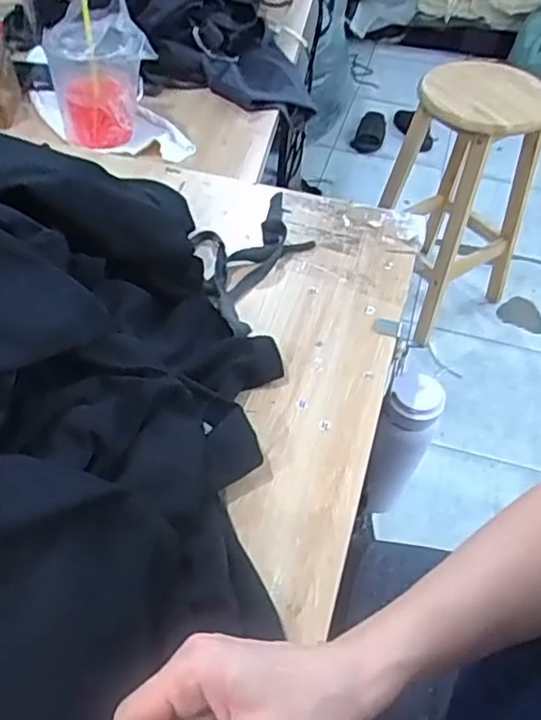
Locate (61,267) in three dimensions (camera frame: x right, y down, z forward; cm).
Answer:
(-16.6, -7.3, 51.6)

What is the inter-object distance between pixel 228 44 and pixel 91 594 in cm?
98.9

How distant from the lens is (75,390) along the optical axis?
503 millimetres

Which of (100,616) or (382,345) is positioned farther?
(382,345)

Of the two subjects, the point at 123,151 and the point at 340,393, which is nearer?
the point at 340,393

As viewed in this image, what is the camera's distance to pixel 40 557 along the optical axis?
0.38m

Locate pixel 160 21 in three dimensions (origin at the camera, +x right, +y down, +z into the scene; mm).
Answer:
(-177, -538, 1070)

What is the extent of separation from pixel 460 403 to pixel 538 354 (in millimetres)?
279

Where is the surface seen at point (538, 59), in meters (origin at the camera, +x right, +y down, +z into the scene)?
(0.866, -0.970, 2.212)

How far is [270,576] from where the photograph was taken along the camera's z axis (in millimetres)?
504

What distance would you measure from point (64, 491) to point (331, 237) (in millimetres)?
491

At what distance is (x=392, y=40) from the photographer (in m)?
2.65

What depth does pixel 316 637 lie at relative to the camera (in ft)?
1.55

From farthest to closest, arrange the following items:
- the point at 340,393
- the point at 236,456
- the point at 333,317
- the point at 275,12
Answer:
the point at 275,12 > the point at 333,317 > the point at 340,393 > the point at 236,456

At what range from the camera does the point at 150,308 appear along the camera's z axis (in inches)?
25.28

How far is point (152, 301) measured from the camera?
2.133 ft

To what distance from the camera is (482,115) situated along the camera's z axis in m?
1.35

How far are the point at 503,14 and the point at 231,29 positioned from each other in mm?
1708

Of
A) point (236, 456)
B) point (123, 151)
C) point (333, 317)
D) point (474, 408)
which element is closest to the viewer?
point (236, 456)

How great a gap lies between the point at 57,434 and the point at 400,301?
1.324ft

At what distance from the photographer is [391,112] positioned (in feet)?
7.93

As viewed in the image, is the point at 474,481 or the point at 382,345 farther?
the point at 474,481

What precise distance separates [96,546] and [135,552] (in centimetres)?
3.0
